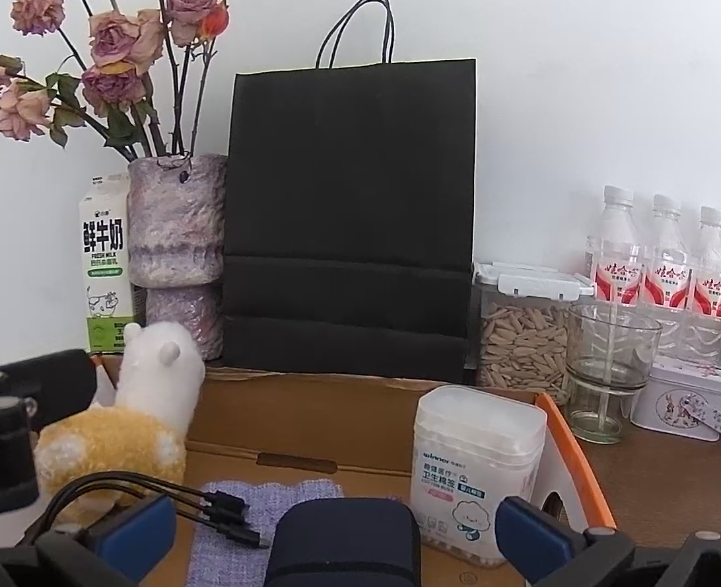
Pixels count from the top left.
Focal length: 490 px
Prompt: Please determine how far apart pixel (206,457) and pixel (583,170) are. (Unit: cm)
Response: About 47.8 centimeters

Prompt: distance camera pixel (316,564)
(Unit: cm)
Response: About 18.4 centimeters

Prompt: Compared with pixel (206,457), is pixel (583,170) farther from the camera? (Y/N)
Response: Y

